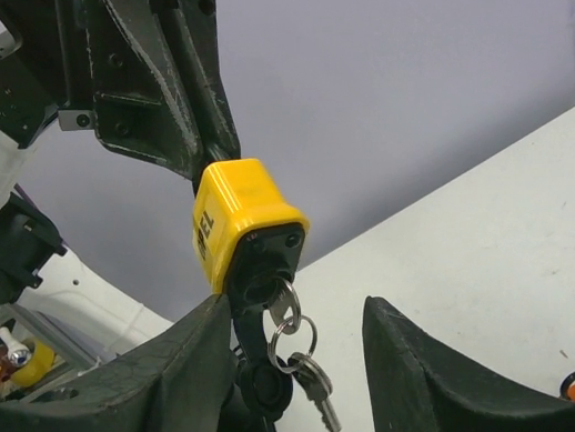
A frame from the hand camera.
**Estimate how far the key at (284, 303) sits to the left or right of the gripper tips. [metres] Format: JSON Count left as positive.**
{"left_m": 0.004}

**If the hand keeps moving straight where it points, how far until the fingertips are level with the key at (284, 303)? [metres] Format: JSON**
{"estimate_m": 0.015}

